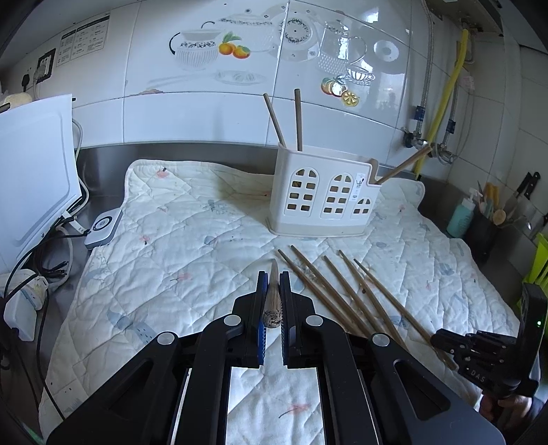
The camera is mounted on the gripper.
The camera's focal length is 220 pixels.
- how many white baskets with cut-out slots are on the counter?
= there's one.
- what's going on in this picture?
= a dark gripper is reaching over a counter covered with a pale quilted cloth, where several wooden sticks lie in front of a white basket holding a few more.
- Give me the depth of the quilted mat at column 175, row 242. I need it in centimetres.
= 30.1
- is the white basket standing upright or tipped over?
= standing upright
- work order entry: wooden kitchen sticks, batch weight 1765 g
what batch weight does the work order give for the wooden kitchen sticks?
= 1765 g
